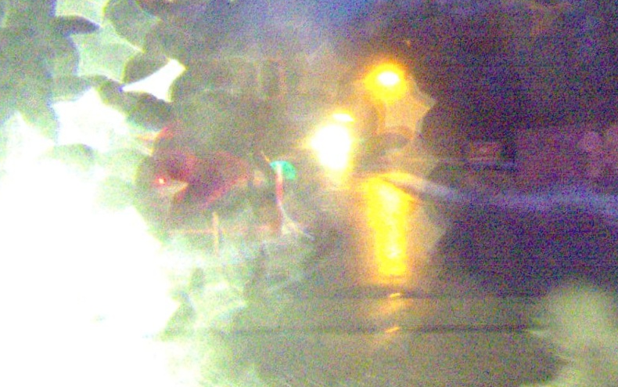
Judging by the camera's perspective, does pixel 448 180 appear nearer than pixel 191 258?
No

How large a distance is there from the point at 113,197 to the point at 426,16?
46786 mm

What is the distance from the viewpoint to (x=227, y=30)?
80.9 metres

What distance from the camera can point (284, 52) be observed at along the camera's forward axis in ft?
40.6

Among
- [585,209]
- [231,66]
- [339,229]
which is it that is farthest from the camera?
[231,66]

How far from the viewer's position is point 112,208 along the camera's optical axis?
42.8ft

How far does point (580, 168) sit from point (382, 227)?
7.62m

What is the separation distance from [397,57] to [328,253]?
44585 mm

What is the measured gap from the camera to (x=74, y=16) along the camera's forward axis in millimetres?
26322

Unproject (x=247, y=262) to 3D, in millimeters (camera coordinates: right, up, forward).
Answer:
(-777, -893, 10842)

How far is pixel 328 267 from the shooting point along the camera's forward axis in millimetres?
10624

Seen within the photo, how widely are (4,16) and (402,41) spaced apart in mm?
36227

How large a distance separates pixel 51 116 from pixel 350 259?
19.0 meters

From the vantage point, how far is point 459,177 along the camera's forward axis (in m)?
25.2

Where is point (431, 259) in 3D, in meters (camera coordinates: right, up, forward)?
(1.71, -0.91, 10.84)

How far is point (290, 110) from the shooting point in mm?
11116

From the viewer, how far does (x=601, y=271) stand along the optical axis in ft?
30.1

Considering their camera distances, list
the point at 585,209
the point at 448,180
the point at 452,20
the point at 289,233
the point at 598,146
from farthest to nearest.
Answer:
1. the point at 452,20
2. the point at 448,180
3. the point at 598,146
4. the point at 585,209
5. the point at 289,233

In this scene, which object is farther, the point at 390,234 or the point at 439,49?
the point at 439,49

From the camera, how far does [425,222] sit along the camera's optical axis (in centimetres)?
1608

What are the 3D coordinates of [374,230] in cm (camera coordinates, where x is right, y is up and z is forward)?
(126, -68, 1476)

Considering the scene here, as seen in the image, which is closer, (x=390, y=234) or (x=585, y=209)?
(x=390, y=234)

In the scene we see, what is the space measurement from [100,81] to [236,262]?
15124mm
